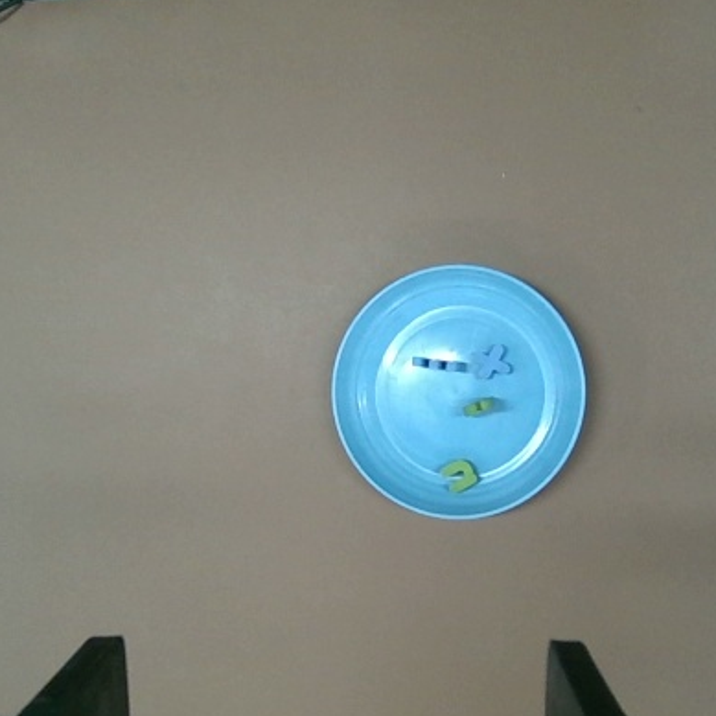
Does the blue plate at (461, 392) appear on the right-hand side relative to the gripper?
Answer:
yes
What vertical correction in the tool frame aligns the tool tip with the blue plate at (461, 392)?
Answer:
1.6 inches up
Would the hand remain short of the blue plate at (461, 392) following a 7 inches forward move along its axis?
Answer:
yes
